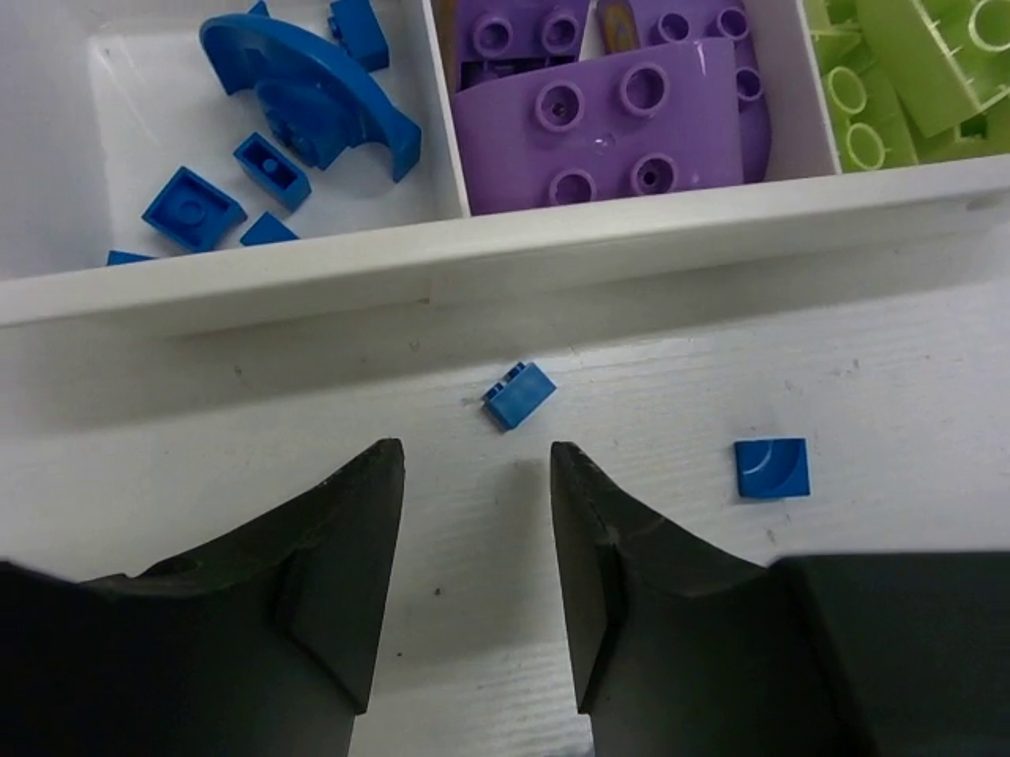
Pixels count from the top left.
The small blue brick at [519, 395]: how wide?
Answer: 12 mm
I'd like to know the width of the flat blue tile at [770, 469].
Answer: 19 mm
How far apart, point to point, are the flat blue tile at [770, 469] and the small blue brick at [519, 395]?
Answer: 73 mm
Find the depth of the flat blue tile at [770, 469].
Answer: 168 mm
